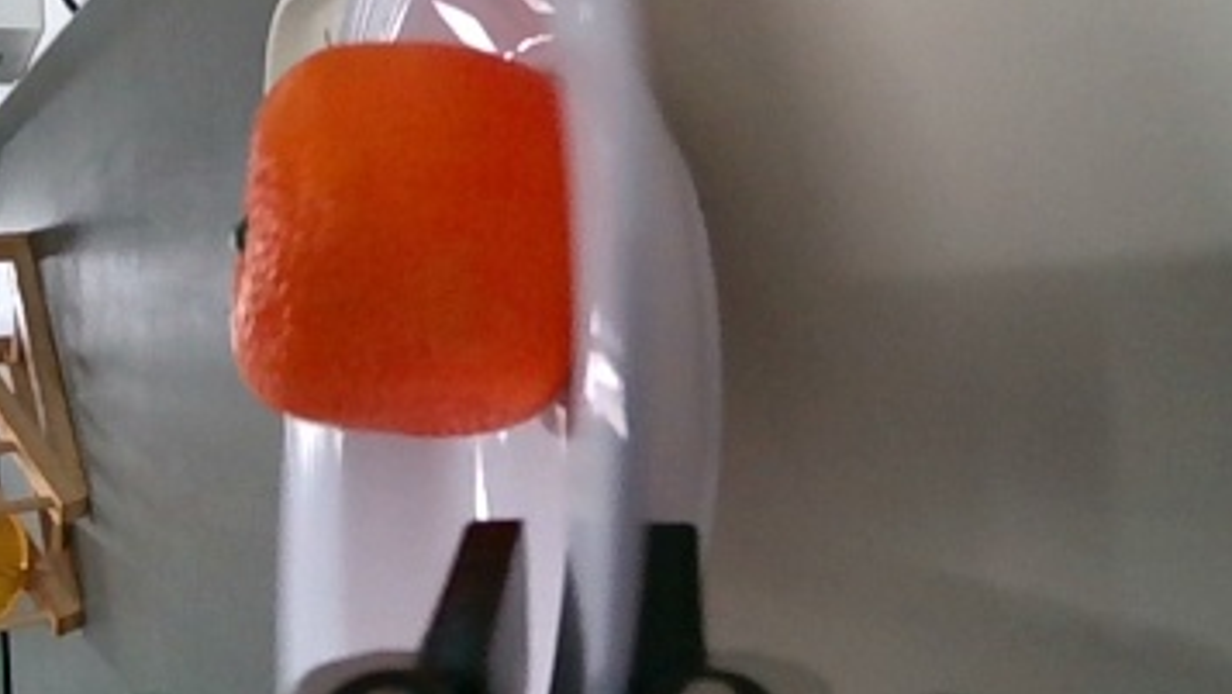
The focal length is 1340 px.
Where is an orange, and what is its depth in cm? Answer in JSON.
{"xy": [402, 236], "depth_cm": 19.0}
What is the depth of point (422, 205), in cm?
19.1
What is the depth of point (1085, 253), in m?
0.159
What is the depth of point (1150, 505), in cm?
15.1
